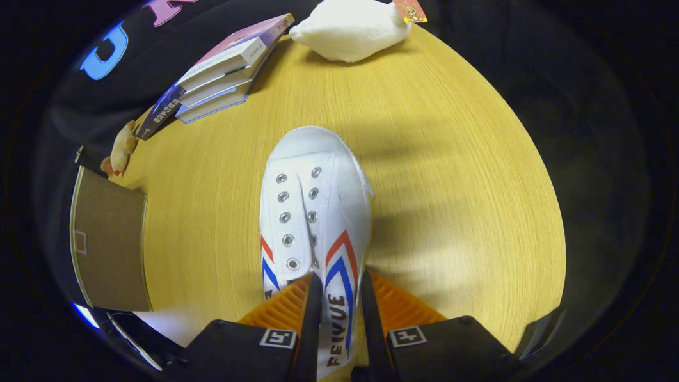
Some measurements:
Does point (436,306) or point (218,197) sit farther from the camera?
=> Point (218,197).
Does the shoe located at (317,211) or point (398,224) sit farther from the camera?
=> Point (398,224).
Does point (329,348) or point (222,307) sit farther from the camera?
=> Point (222,307).
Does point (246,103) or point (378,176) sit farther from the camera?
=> Point (246,103).
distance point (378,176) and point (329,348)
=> ~167 millimetres.
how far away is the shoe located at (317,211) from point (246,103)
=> ~278 millimetres.
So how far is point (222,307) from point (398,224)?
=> ~215 millimetres.
